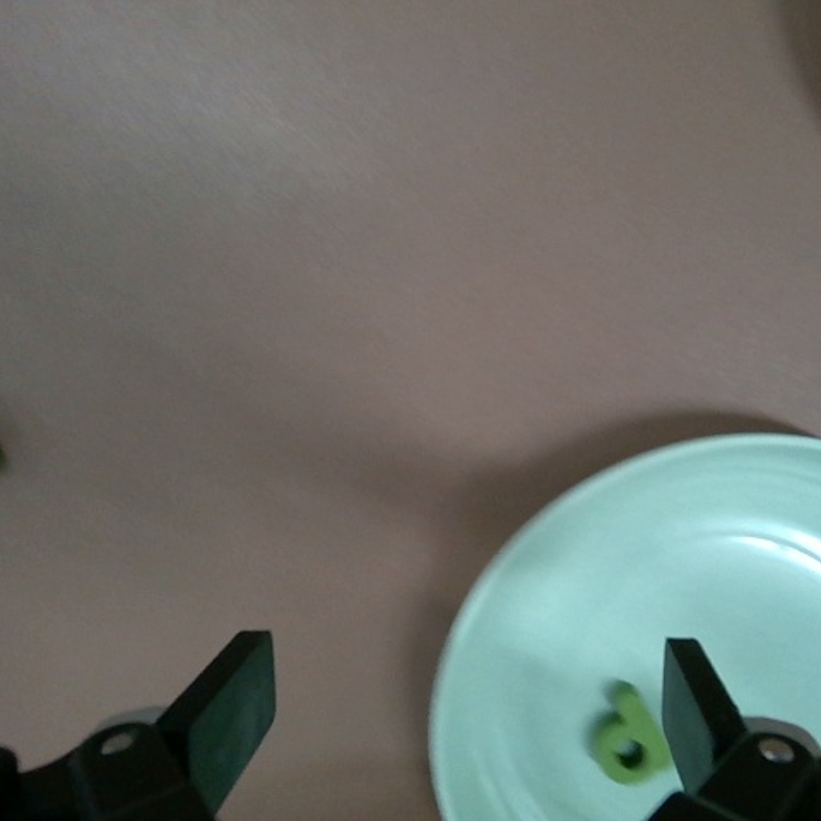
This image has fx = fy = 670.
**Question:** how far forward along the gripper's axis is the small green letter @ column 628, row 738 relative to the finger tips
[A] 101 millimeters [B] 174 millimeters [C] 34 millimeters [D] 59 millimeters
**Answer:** D

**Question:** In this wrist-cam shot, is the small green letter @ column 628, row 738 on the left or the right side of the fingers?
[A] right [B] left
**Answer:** A

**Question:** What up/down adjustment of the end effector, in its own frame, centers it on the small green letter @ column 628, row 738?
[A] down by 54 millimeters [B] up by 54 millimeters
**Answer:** A

